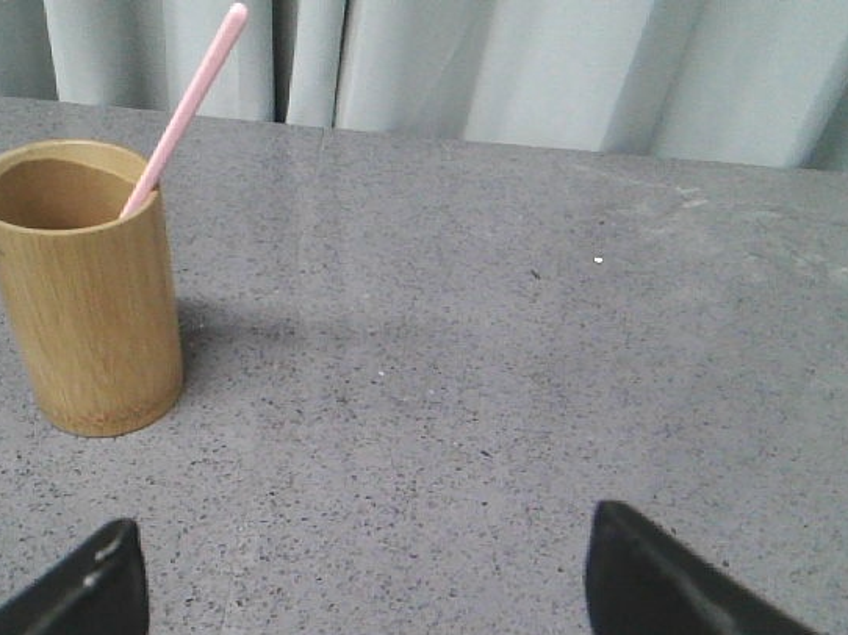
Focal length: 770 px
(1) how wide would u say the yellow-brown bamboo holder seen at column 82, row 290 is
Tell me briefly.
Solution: My estimate is 75 mm.
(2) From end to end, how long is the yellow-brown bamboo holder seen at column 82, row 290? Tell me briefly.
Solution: 148 mm end to end.
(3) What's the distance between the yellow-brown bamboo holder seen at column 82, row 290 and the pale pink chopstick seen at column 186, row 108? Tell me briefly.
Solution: I'd say 90 mm.
